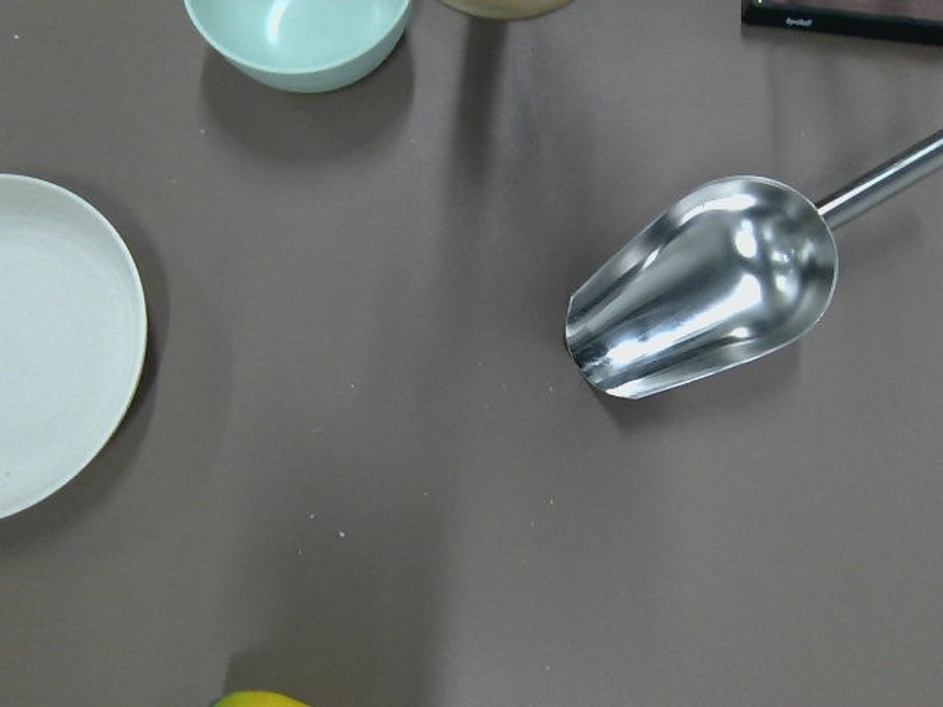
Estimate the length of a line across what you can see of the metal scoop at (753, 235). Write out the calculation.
Real size ≈ 9.6 cm
Edges: (733, 177), (791, 341)
Size in the image = √((791 - 733)² + (341 - 177)²) = 174 px
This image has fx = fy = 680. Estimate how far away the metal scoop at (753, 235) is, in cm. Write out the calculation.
Depth = focal length × real size / size in the image = 680 × 9.6 / 174 = 37.5 cm
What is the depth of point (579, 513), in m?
0.379
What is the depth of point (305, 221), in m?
0.414
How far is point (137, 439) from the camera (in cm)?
39.0
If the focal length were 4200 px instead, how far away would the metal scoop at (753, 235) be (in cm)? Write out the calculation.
Depth = focal length × real size / size in the image = 4200 × 9.6 / 174 = 231.7 cm
